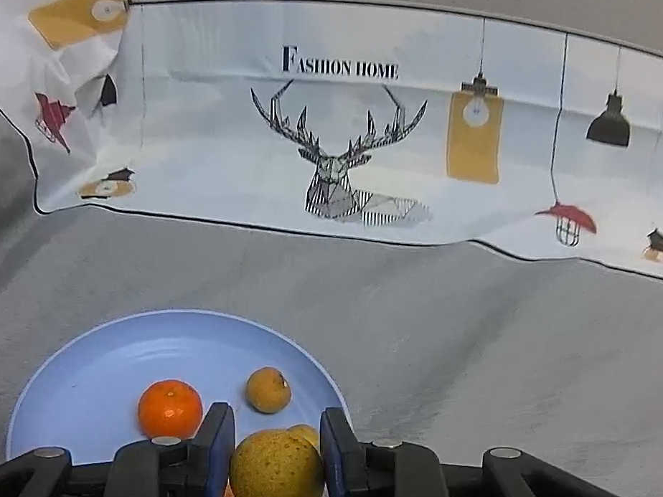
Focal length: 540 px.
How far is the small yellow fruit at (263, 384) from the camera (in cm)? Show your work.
Actual size ≈ 2.9 cm
Opposite edges: (255, 370), (279, 411)
Apparent size = √((279 - 255)² + (411 - 370)²) = 48 px
Depth = focal length × actual size / apparent size = 540 × 2.9 / 48 = 32.6 cm
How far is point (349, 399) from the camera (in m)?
0.34
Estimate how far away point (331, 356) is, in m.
0.37
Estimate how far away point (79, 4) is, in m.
0.49
